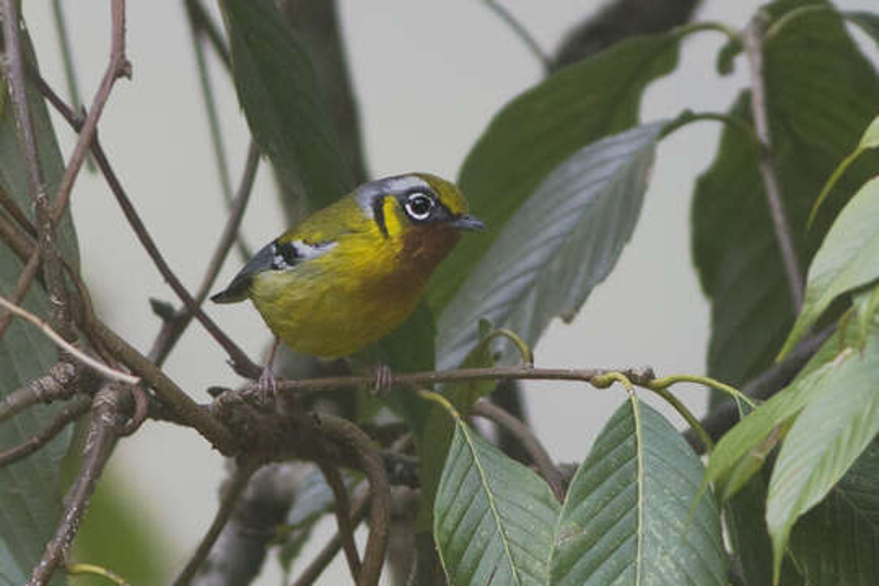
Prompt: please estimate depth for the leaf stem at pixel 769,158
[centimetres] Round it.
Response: Close to 68 centimetres.

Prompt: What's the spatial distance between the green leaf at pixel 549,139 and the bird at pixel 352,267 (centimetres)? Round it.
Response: Roughly 10 centimetres.

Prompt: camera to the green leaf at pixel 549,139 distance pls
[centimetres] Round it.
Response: Estimated at 73 centimetres.

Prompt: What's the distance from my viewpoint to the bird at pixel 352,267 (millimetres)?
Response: It's 672 millimetres away.

